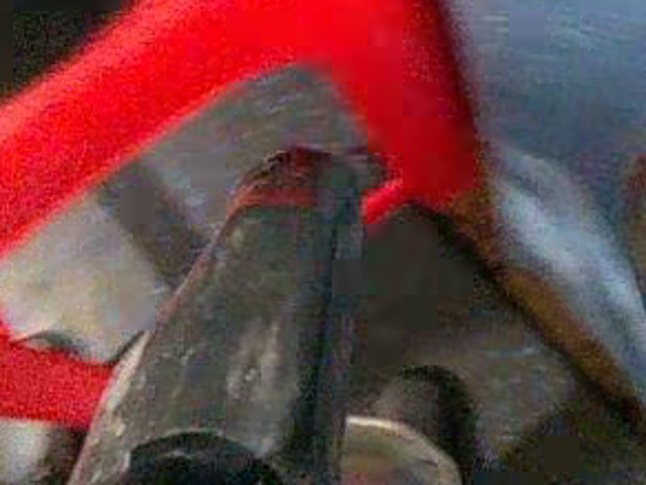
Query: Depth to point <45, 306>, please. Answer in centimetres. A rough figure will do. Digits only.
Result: 64
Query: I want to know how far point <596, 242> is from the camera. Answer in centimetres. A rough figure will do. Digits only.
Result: 28
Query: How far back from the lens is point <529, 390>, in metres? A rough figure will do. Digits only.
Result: 0.63
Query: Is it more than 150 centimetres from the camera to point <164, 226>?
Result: no
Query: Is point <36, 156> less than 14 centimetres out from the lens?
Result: no
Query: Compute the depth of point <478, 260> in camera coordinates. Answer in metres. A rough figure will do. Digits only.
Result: 0.64
